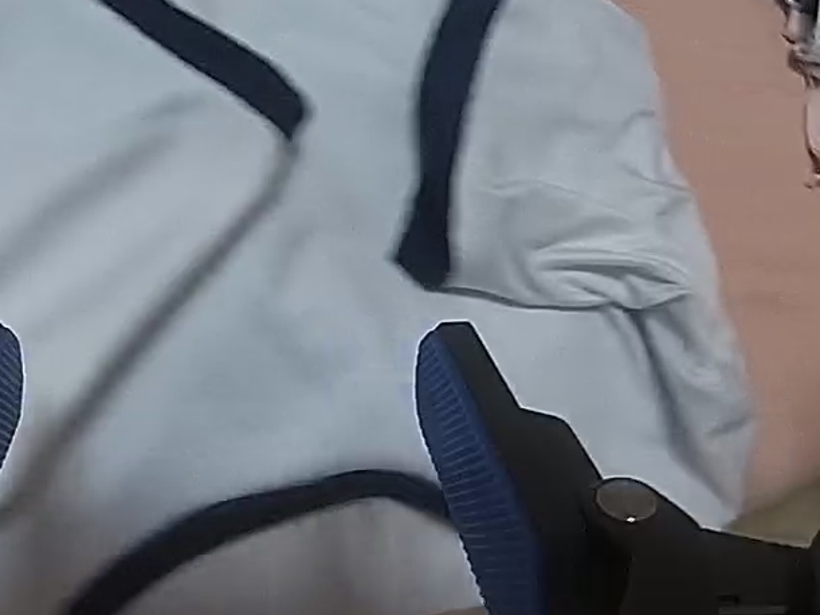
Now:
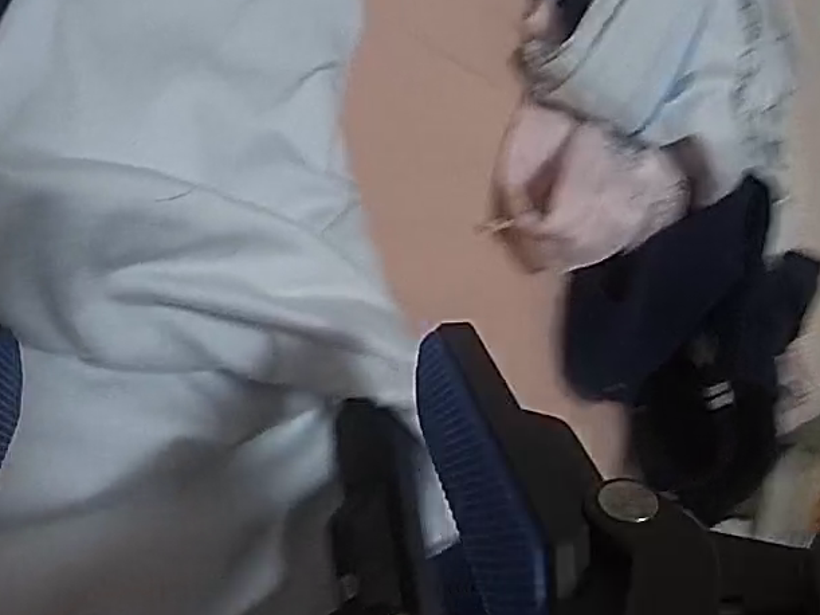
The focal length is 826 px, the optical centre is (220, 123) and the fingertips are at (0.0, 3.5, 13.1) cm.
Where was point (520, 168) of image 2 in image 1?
[819, 132]
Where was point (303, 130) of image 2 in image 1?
[636, 155]
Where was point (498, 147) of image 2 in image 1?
[802, 125]
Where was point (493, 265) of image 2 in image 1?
out of view
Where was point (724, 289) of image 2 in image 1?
out of view
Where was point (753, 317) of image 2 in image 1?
out of view
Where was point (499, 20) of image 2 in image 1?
[773, 39]
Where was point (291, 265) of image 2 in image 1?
[632, 238]
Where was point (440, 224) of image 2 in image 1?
[770, 193]
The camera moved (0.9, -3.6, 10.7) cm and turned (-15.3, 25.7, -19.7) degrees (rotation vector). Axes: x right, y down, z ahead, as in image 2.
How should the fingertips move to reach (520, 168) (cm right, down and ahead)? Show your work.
Match in image 1: (819, 132)
Lens distortion: too large to triangulate
Depth by eye: about 26.4 cm
Right of the camera: about 10.1 cm
Down from the camera: about 1.5 cm
Offset = (right, down, depth) - fingertips = (10.1, 1.5, 26.4) - (0.0, 3.5, 13.1) = (10.1, -2.0, 13.3) cm
Between the fingers? no
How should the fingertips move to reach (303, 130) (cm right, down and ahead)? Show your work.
Match in image 1: (636, 155)
Lens distortion: too large to triangulate
Depth by eye: about 15.3 cm
Right of the camera = (x - centre x) * depth / focal length = (303 - 220) * 15.3 / 826 = 1.5 cm
Down from the camera = (y - centre y) * depth / focal length = (130 - 123) * 15.3 / 826 = 0.1 cm
Offset = (right, down, depth) - fingertips = (1.5, 0.1, 15.3) - (0.0, 3.5, 13.1) = (1.5, -3.4, 2.2) cm
Between the fingers? no
